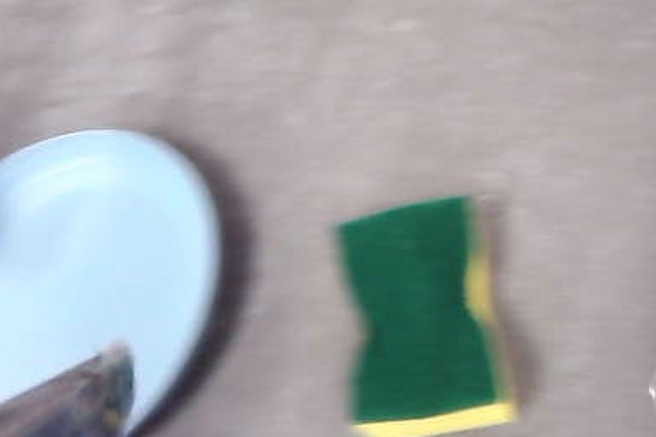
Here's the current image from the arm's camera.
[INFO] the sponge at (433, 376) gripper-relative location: right: 1.3 cm, down: 10.8 cm and forward: 16.6 cm
